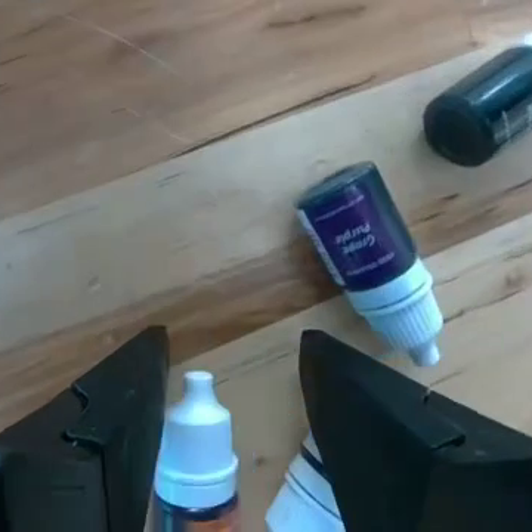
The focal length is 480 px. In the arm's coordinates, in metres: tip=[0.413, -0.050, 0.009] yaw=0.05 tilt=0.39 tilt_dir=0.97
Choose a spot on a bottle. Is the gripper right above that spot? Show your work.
Bottle: pixel (197, 442)
Spot straight below the gripper: (241, 353)
Offset right in the image ≈ -0.013 m
Offset up in the image ≈ -0.016 m
Image right, in the arm's axes = (cos(yaw), sin(yaw)) = (cos(0.05), sin(0.05)) = (0.999, 0.050)
Image up, in the arm's axes = (-sin(yaw), cos(yaw)) = (-0.050, 0.999)
Move = offset right × image right + offset up × image up = -0.013 × (0.999, 0.050) + (-0.016) × (-0.050, 0.999) = (-0.012, -0.017) m
Goal = tip + move = (0.413, -0.050) + (-0.012, -0.017) = (0.401, -0.067) m
Distance to move = √((-0.012)² + (-0.017)²) = 0.021 m
Lined up (within 0.02 m)? 0.021 ≥ 0.02, so no
